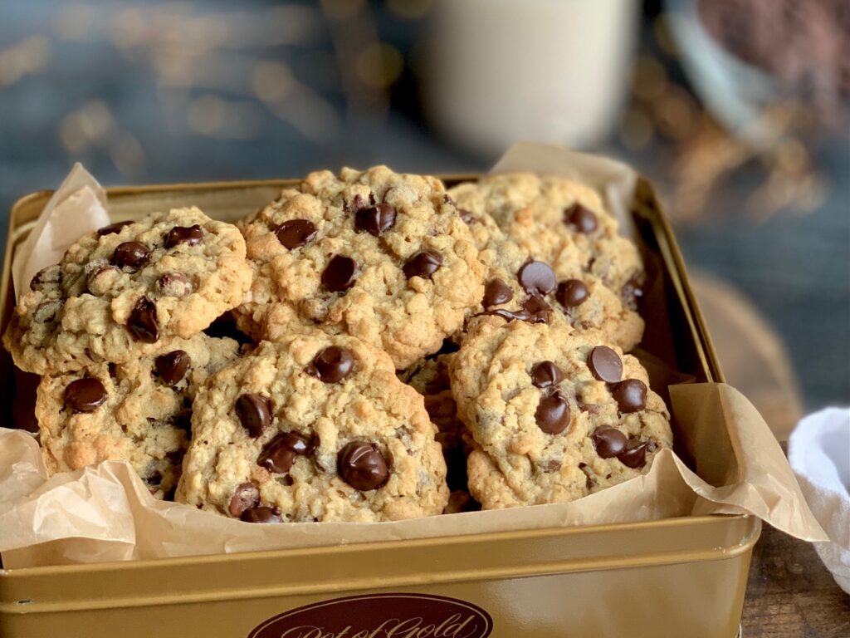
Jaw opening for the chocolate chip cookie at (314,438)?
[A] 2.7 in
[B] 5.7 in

[A] 2.7 in

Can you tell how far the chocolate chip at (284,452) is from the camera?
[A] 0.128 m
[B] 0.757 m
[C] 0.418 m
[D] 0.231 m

[C] 0.418 m

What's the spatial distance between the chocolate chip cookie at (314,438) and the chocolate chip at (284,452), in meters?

0.009 m

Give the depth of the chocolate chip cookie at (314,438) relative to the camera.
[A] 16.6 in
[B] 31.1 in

[A] 16.6 in

